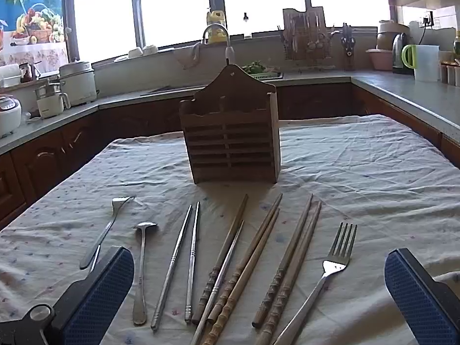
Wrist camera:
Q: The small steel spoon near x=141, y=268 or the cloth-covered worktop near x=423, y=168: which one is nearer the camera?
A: small steel spoon
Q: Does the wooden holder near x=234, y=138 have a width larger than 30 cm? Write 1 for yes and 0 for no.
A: 0
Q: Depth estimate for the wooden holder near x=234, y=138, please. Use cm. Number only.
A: 45.9
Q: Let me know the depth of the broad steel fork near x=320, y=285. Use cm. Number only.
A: 24.7
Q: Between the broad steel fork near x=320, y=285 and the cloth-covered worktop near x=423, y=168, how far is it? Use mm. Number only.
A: 305
